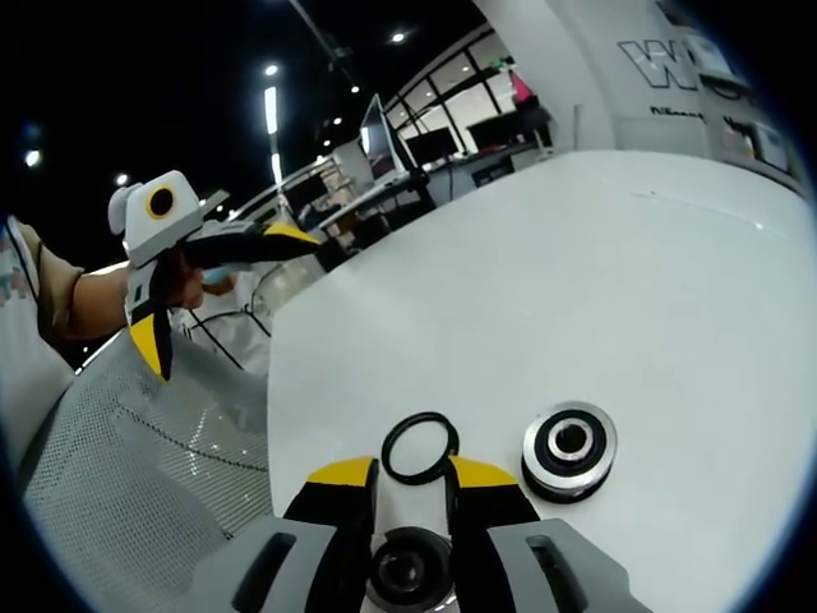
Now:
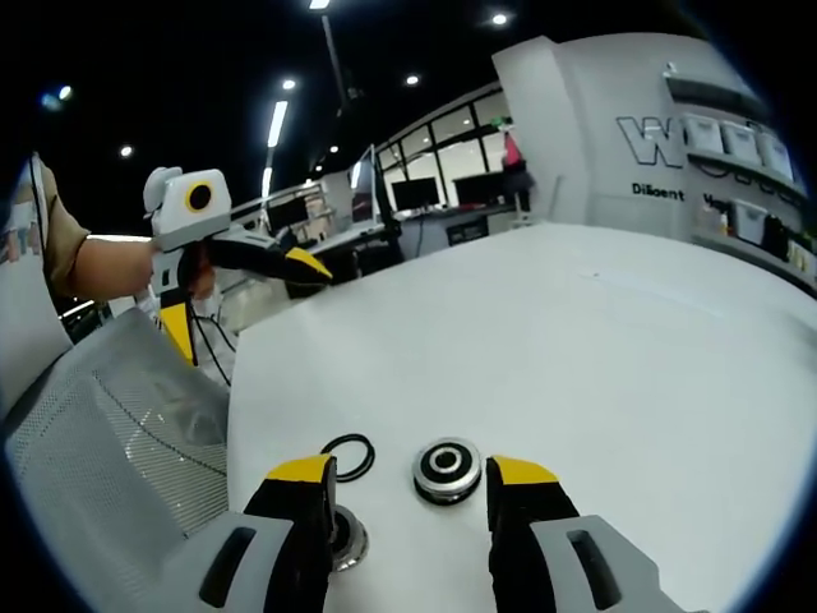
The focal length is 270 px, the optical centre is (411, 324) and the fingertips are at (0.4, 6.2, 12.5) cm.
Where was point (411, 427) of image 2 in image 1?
[497, 400]
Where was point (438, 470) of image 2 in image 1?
[561, 455]
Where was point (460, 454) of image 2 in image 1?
[589, 427]
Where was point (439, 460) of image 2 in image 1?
[561, 439]
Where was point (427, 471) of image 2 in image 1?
[544, 457]
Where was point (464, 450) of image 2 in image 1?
[593, 420]
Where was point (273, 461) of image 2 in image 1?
[317, 463]
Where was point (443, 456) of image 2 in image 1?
[566, 432]
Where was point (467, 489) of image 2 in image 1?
[602, 477]
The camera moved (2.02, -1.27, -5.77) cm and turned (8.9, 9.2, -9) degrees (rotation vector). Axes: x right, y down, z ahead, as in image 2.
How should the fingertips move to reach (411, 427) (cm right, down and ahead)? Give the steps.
Same point in image 1: (497, 400)
Lens distortion: too large to triangulate
Depth by eye ≈ 20.5 cm
Right of the camera ≈ 0.0 cm
Down from the camera ≈ 8.2 cm
From the fingertips = (right, down, depth) - fingertips = (0.0, 8.2, 20.5) - (0.4, 6.2, 12.5) = (-0.4, 2.0, 8.0) cm
If I closed now, would that point be between the fingertips? no
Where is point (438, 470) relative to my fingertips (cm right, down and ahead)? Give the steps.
Same point in image 1: (561, 455)
Lens distortion: too large to triangulate
Depth by eye ≈ 14.2 cm
Right of the camera ≈ 1.6 cm
Down from the camera ≈ 8.6 cm
From the fingertips = (right, down, depth) - fingertips = (1.6, 8.6, 14.2) - (0.4, 6.2, 12.5) = (1.2, 2.4, 1.7) cm
If I closed now, would that point be between the fingertips? no
